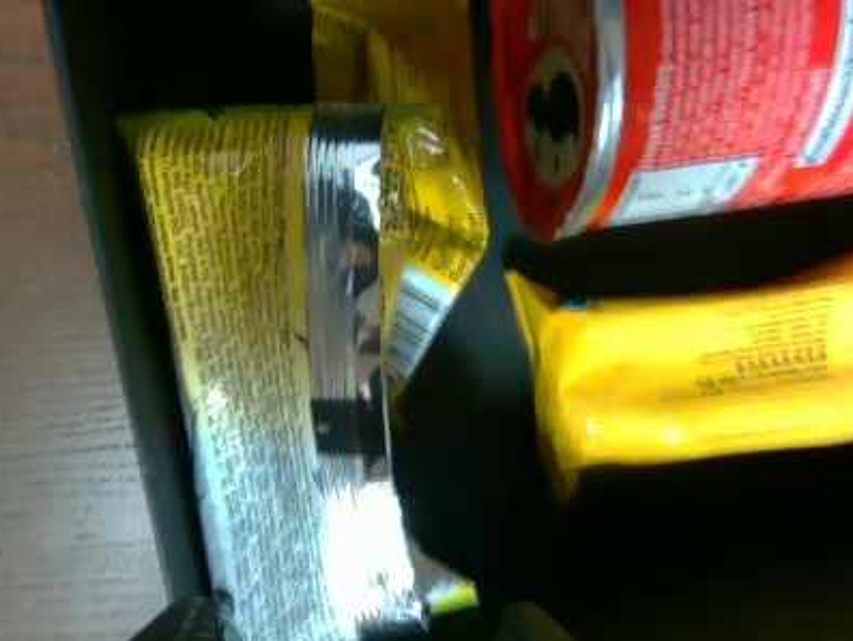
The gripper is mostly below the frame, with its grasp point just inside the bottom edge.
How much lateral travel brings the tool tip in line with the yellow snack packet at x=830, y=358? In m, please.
0.114 right

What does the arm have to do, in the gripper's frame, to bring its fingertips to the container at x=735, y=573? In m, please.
0.100 right, then 0.050 down, then 0.069 forward

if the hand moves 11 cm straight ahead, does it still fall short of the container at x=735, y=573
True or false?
false

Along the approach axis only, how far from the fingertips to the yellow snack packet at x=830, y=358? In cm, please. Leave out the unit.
7.9

